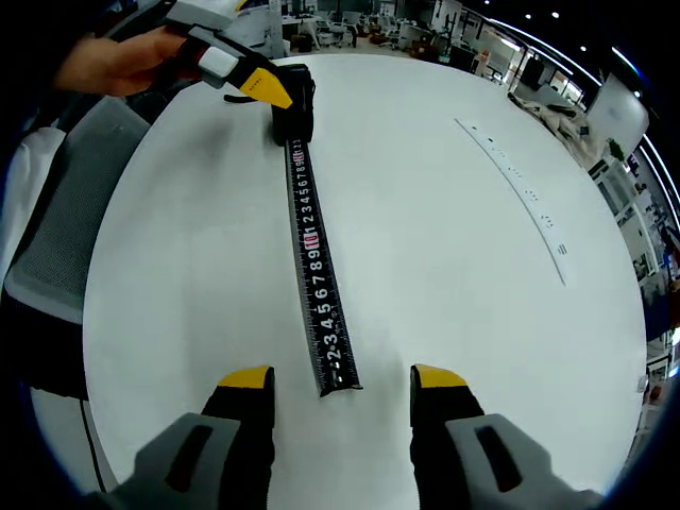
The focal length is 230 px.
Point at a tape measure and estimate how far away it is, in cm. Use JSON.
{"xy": [334, 366], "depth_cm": 12.2}
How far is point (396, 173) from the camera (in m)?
0.210
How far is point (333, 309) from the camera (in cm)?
13.7
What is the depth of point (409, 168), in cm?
21.5
